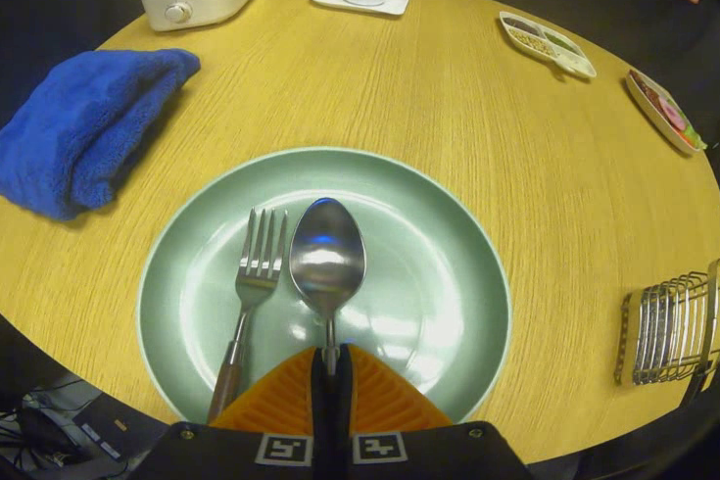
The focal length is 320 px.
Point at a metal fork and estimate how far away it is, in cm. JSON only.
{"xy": [260, 269], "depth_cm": 16.8}
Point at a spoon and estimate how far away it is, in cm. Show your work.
Position in the image: (324, 253)
Opposite edges: (296, 287), (358, 287)
Size in pixels = 358 − 296 = 62 px
Real size ≈ 3.0 cm
Depth = focal length × real size / size in pixels = 320 × 3.0 / 62 = 15.5 cm
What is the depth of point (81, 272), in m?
0.17
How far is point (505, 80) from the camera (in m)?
0.28
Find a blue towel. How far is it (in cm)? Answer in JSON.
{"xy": [64, 145], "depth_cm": 14.5}
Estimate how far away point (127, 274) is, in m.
0.17
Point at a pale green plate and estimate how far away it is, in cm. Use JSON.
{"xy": [425, 316], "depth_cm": 16.6}
